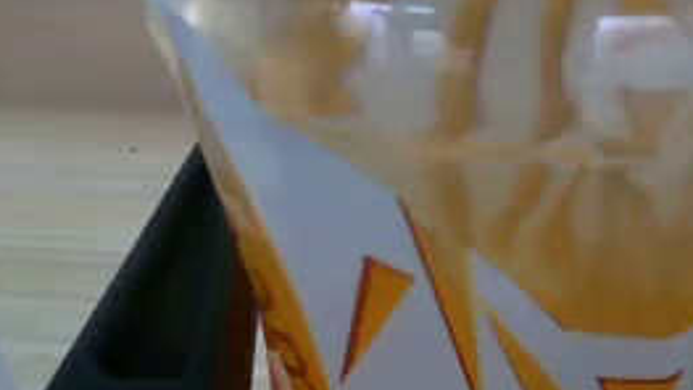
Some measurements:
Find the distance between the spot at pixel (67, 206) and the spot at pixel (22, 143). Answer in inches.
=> Around 2.1 in, point to point.
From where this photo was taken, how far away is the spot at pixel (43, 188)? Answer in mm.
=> The spot at pixel (43, 188) sits about 328 mm away.
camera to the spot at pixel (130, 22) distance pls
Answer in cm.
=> About 44.3 cm from the camera.
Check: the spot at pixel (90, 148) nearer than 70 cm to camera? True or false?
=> True.
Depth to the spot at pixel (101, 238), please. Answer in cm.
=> 30.0 cm, roughly.
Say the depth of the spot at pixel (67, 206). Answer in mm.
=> It's about 317 mm away.
